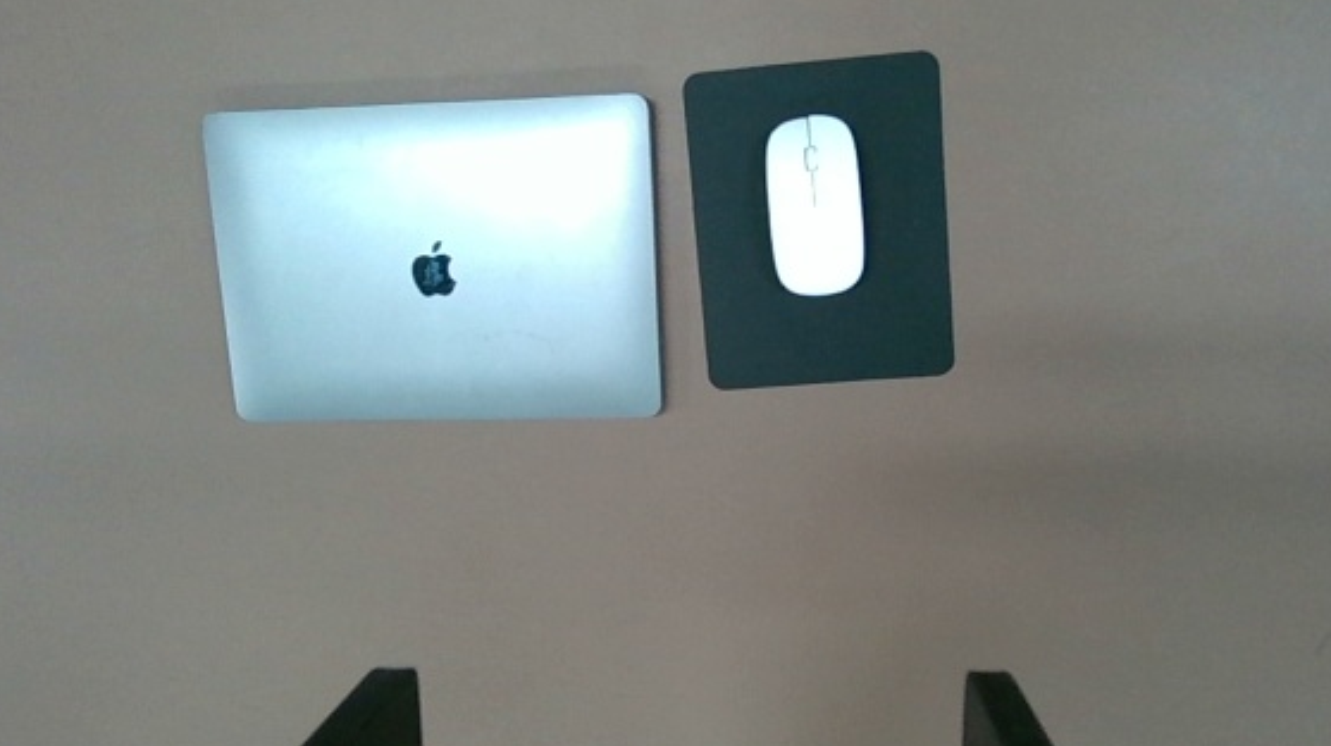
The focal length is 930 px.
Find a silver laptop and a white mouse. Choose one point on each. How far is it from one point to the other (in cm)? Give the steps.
Silver laptop: pixel (442, 258), depth ≈ 62.0 cm
White mouse: pixel (814, 156), depth ≈ 58.3 cm
Offset across the image ≈ 25.4 cm
Depth offset = 62.0 - 58.3 = 3.7 cm
Total distance = √(offset across the image² + depth offset²) = √(25.4² + 3.7²) = 25.7 cm
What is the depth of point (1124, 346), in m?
0.606
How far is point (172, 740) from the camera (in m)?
0.702
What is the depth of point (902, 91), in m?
0.587
